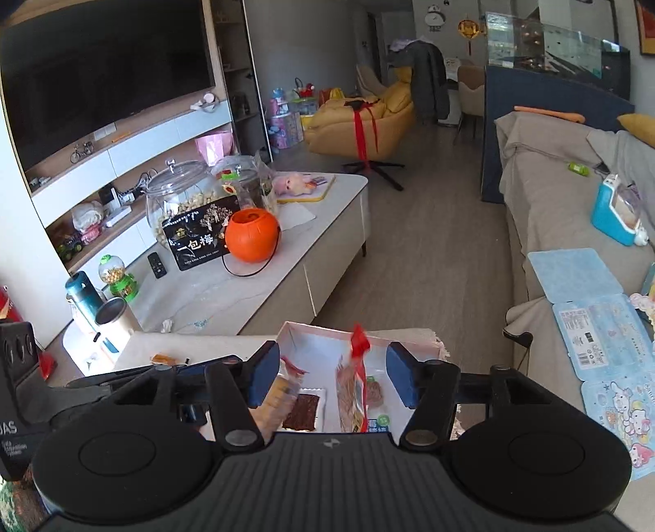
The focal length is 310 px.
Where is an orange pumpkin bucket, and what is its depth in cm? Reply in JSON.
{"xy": [253, 229], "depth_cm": 73.1}
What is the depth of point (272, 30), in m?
2.470
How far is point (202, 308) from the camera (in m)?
0.694
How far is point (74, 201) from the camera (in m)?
1.259
